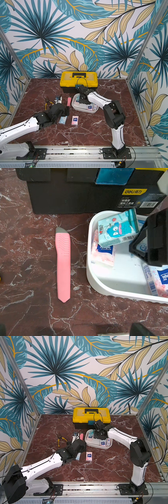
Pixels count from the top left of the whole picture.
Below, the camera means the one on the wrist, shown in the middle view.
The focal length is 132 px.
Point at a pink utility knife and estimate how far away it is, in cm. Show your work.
Pixel: (62, 264)
Edges: (63, 228), (63, 302)
Size in pixels = 302 - 228 = 74 px
Actual size ≈ 15.3 cm
Depth = focal length · actual size / size in pixels = 132 · 15.3 / 74 = 27.3 cm
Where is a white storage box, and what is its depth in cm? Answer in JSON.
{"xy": [144, 298], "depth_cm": 20.6}
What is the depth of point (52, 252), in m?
0.298
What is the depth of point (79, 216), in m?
0.352
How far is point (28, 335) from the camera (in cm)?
22.6
